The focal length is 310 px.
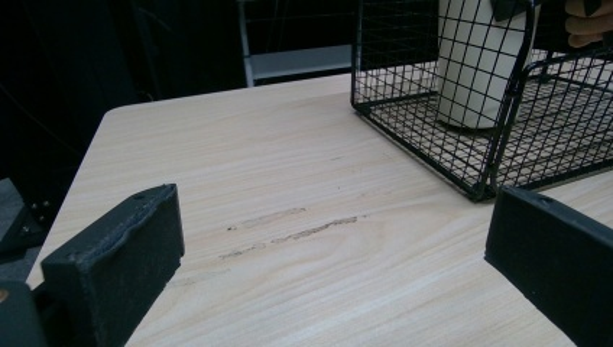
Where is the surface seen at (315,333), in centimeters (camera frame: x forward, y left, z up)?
(15.7, -0.5, -8.0)

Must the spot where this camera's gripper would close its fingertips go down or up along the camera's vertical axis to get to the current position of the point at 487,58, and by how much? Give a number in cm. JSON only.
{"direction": "up", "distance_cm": 11.6}

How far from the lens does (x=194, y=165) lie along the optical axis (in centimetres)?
31.1

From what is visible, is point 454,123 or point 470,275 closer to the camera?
point 470,275

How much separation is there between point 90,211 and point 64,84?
1034mm

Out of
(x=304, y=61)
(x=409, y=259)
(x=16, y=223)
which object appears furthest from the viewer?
(x=304, y=61)

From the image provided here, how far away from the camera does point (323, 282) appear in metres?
0.183

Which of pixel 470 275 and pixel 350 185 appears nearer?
pixel 470 275

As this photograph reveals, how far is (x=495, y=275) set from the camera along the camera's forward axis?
0.180 meters

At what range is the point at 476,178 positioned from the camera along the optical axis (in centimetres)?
26.1

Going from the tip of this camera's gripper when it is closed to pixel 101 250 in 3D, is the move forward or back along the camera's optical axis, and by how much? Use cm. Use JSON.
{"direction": "back", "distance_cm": 5.8}

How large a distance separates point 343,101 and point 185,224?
28.8 centimetres

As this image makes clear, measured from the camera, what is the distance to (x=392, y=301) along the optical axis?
0.557ft

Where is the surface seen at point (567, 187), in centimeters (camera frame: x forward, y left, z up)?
(24.7, -20.7, -1.1)

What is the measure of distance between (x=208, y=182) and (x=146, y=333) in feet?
0.466

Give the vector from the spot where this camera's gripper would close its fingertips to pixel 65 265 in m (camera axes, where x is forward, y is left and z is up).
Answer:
(-0.063, 0.049, -0.007)

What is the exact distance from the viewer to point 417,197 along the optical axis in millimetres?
247

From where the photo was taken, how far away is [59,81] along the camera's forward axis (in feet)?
3.316

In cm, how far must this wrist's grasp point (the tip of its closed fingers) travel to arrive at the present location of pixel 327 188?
15.1

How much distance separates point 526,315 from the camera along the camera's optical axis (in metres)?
0.158

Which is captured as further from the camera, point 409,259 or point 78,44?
point 78,44

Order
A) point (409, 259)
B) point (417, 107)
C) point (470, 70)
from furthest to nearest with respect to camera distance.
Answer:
point (417, 107), point (470, 70), point (409, 259)

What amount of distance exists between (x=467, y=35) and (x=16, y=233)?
58.20 inches

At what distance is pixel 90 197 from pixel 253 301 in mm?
195

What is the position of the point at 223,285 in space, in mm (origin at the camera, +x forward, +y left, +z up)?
(185, 49, -66)

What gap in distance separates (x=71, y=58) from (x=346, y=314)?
1.233 metres

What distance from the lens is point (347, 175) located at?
0.919 feet
